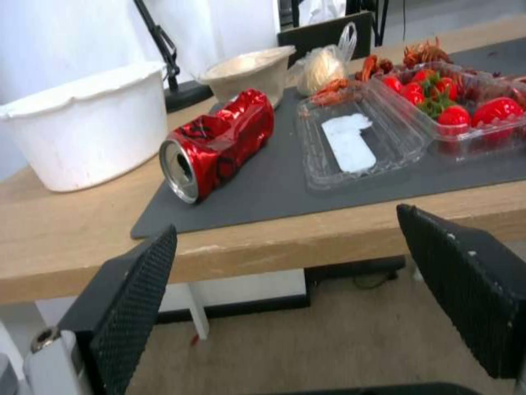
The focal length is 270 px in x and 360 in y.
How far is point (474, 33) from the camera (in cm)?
61.7
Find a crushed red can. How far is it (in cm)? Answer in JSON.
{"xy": [201, 154], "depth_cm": 25.7}
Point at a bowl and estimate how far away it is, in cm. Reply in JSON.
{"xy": [260, 70], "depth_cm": 38.4}
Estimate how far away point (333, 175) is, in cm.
23.8
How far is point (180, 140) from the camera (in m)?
0.254
